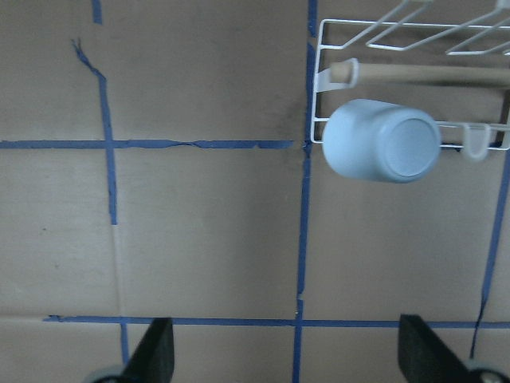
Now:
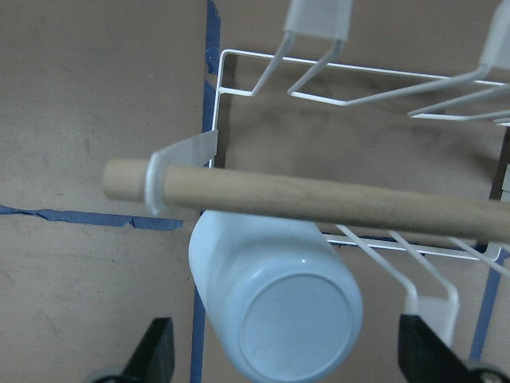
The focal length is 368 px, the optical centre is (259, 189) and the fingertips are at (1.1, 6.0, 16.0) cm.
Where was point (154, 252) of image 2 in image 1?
[273, 164]
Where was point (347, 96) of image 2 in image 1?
[403, 44]
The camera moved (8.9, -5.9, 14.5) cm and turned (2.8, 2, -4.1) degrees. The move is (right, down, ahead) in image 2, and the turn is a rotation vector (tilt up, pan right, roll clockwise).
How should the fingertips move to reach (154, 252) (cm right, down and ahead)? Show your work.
Same point in image 1: (273, 164)
Lens distortion: small
With the camera's turn undone = (273, 164) rotated by (-2.8, -2, 4.1) degrees = (261, 183)
Parallax in x = 261 - 154 = 107 px
Pixels from centre = 261 - 259 = 2 px
Depth = (focal length · move right - pixels from centre · move ahead) / parallax = (368 · 8.9 - 2 · 14.5) / 107 = (3275.2 - 29) / 107 = 3246.2 / 107 = 30.3 cm
Right of the camera = (x - centre x) · depth / focal length = (154 - 259) · 30.3 / 368 = -8.6 cm
Down from the camera = (y - centre y) · depth / focal length = (252 - 189) · 30.3 / 368 = 5.2 cm
Offset = (right, down, depth) - fingertips = (-8.6, 5.2, 30.3) - (1.1, 6.0, 16.0) = (-9.7, -0.8, 14.3) cm
Between the fingers? no
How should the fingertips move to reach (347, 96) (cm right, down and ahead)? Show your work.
Same point in image 1: (403, 44)
Lens distortion: small
With the camera's turn undone = (403, 44) rotated by (-2.8, -2, 4.1) degrees = (395, 76)
Parallax in x = 395 - 347 = 48 px
Pixels from centre = 395 - 259 = 136 px
Depth = (focal length · move right - pixels from centre · move ahead) / parallax = (368 · 8.9 - 136 · 14.5) / 48 = (3275.2 - 1972) / 48 = 1303.2 / 48 = 27.2 cm
Right of the camera = (x - centre x) · depth / focal length = (347 - 259) · 27.2 / 368 = 6.5 cm
Down from the camera = (y - centre y) · depth / focal length = (96 - 189) · 27.2 / 368 = -6.9 cm
Offset = (right, down, depth) - fingertips = (6.5, -6.9, 27.2) - (1.1, 6.0, 16.0) = (5.4, -12.9, 11.2) cm
Between the fingers? no
